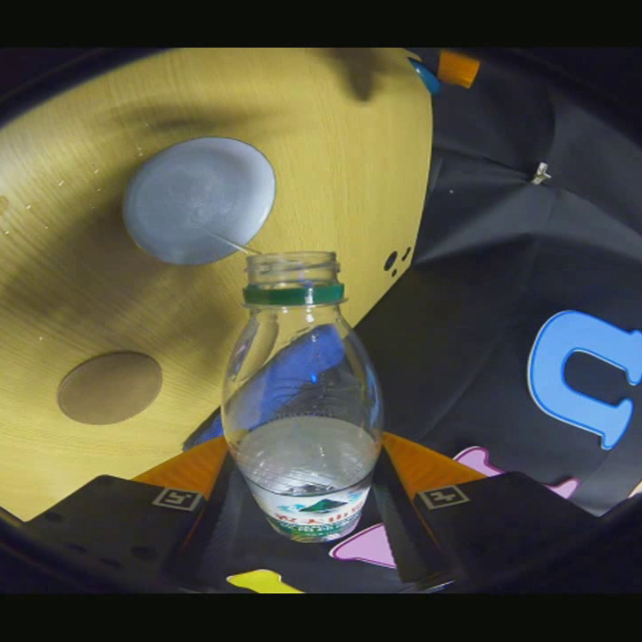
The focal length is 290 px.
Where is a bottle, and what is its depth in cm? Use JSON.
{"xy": [302, 411], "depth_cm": 9.1}
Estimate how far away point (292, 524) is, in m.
0.11
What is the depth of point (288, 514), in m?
0.10
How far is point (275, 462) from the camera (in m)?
0.10
